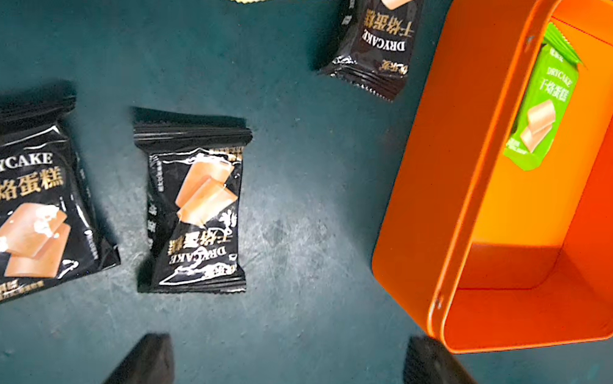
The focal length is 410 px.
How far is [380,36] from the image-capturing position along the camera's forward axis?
194 mm

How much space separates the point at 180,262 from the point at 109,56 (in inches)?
3.60

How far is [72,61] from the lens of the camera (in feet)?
0.516

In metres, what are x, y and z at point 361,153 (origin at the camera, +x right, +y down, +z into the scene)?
(0.030, -0.021, 0.233)

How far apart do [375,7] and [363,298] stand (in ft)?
0.550

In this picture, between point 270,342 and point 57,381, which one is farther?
point 270,342

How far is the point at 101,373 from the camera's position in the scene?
215 millimetres

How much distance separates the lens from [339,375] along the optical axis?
29.0 cm

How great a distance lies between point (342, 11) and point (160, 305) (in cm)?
16.5

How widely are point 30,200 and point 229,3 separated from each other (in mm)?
110

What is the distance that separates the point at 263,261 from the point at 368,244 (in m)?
0.068

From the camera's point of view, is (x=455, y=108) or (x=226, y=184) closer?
(x=226, y=184)

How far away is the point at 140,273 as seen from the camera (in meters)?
0.204

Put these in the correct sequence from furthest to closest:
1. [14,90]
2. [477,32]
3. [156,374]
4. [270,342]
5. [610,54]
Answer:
1. [610,54]
2. [270,342]
3. [477,32]
4. [14,90]
5. [156,374]

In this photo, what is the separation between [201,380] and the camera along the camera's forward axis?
0.797 feet

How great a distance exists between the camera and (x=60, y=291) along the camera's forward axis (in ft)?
0.628

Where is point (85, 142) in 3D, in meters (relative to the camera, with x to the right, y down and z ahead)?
(-0.095, -0.020, 0.172)

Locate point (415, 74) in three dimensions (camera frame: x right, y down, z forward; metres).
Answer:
(0.061, -0.063, 0.229)

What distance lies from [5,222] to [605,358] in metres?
0.527

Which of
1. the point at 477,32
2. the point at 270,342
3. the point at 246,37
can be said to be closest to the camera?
the point at 246,37

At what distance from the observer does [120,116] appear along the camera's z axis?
17.3cm

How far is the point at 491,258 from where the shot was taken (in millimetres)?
310
